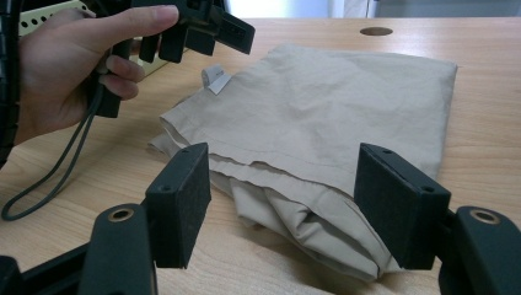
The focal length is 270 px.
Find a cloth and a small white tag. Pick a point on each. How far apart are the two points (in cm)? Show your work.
Cloth: pixel (317, 101), depth ≈ 22.5 cm
Small white tag: pixel (215, 78), depth ≈ 24.1 cm
Offset across the image ≈ 9.2 cm
Depth offset = 24.1 - 22.5 = 1.6 cm
Distance = sqrt(offset across the image^2 + depth offset^2) = sqrt(9.2^2 + 1.6^2) = 9.3 cm
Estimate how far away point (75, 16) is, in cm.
18.4
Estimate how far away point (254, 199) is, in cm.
15.8
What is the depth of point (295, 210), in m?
0.133
